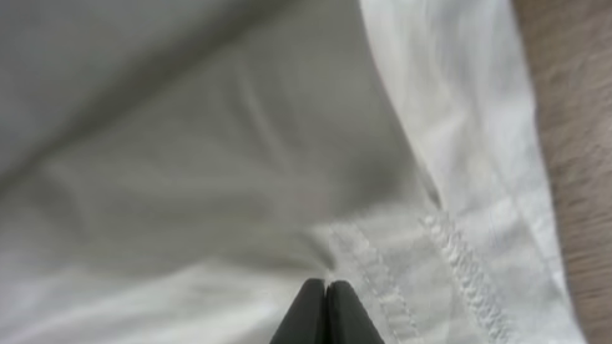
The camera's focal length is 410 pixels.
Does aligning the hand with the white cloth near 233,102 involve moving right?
No.
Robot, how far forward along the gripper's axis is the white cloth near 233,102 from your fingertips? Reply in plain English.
The white cloth near 233,102 lies ahead of the gripper tips, along the gripper axis, by 0.011 m.
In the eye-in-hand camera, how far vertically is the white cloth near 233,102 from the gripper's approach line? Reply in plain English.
In the tool frame, the up-or-down offset from the tool line to the white cloth near 233,102 is 0.045 m up.
